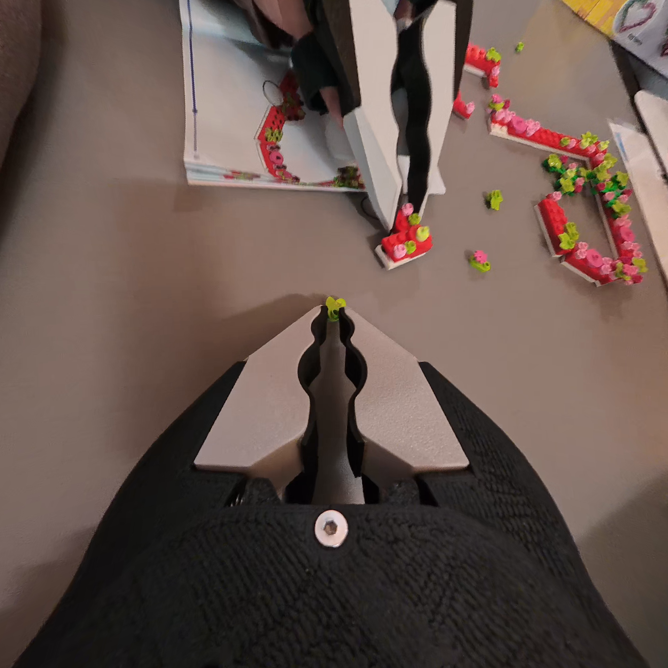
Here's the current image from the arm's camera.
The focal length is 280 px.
Of point x=614, y=439 and the box located at x=639, y=29, the one farther from the camera is the box located at x=639, y=29.
Relative to the camera, the larger assembly located at x=593, y=202 is deeper than the open instruction booklet located at x=231, y=119 by eighty-six millimetres.
The depth of point x=127, y=414 is one hundred twenty-three millimetres.
